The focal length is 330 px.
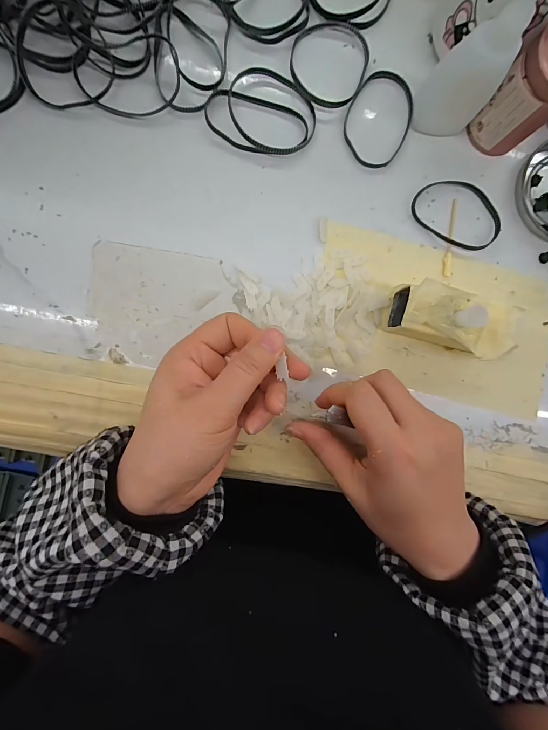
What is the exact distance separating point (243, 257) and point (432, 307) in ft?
0.449

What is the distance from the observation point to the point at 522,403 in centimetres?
26.7

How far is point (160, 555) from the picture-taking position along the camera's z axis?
17.9 centimetres

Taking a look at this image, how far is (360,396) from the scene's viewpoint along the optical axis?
0.199 metres

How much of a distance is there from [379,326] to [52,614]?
0.297m

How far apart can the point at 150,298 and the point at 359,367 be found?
0.163m

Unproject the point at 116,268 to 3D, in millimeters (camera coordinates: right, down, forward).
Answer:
(-113, -69, 238)

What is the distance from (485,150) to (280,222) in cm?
16.7

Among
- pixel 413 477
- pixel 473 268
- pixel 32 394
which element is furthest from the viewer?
pixel 473 268

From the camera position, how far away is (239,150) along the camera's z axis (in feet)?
0.785

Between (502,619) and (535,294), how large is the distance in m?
0.223

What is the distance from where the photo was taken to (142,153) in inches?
9.32

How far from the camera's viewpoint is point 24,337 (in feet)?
0.774

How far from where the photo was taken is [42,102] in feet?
0.749

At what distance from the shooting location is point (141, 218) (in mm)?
240

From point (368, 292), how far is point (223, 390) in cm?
14.1

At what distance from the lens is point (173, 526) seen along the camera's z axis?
0.641 feet

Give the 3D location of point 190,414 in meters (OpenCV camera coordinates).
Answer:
(-0.043, 0.025, 0.170)

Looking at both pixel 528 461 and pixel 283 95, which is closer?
pixel 283 95

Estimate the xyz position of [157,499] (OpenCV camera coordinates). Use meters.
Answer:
(-0.061, 0.071, 0.176)

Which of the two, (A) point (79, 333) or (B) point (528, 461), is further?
(B) point (528, 461)

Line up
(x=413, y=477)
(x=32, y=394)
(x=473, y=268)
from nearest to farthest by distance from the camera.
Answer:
(x=413, y=477), (x=32, y=394), (x=473, y=268)

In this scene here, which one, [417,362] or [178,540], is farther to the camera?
[417,362]
